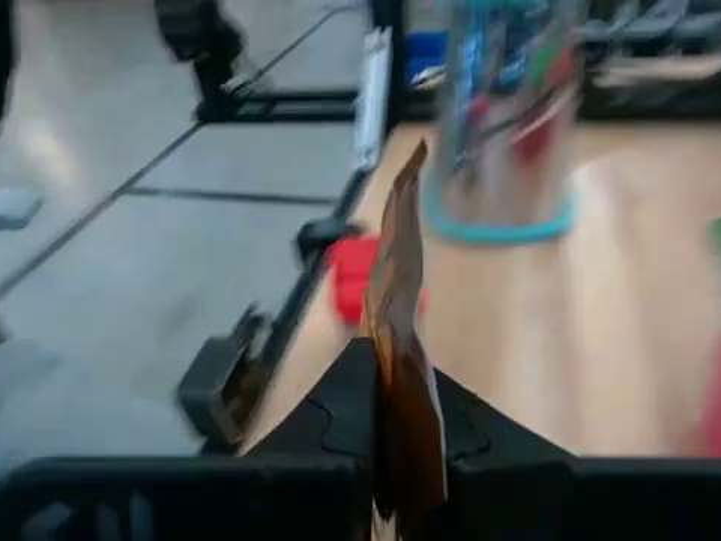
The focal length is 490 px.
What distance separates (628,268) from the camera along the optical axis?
364 mm

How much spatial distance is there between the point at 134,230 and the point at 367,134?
172.5cm

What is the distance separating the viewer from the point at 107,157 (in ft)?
8.453

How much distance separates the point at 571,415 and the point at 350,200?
0.275 metres

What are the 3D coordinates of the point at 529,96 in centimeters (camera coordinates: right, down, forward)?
(11.6, -12.0, 34.5)

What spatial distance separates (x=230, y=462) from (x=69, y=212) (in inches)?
98.50

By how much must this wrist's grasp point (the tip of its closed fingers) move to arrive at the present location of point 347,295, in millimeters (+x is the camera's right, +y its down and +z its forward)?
(-9, -6, 140)

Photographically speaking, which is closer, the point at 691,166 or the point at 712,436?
the point at 712,436

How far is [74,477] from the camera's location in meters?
0.033

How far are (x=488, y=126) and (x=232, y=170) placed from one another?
2080mm

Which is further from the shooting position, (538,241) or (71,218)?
(71,218)

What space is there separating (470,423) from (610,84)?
22.10 inches

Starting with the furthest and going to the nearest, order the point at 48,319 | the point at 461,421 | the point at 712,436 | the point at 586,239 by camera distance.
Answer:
the point at 48,319 > the point at 586,239 > the point at 712,436 > the point at 461,421

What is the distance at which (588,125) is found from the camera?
0.538 metres

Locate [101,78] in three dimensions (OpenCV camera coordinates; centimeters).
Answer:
(-209.0, -154.4, 375.9)

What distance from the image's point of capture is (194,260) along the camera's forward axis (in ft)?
5.776

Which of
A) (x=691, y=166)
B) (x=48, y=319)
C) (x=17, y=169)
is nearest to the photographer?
(x=691, y=166)

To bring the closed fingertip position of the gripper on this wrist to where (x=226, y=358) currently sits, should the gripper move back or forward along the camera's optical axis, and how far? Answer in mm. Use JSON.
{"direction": "forward", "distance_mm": 152}

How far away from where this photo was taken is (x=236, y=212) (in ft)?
6.547

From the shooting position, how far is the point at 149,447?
585 mm

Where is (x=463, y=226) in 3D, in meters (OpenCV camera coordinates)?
(0.083, -0.036, 0.406)

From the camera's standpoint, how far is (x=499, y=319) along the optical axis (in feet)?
1.104

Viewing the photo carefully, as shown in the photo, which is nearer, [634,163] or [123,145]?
[634,163]

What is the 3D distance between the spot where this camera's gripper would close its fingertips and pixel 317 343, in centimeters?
22.9

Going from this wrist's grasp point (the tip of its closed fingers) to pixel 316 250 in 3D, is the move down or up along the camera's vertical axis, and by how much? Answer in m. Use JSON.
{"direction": "up", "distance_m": 0.037}

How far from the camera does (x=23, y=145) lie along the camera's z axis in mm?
2839

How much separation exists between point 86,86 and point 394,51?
396.3 centimetres
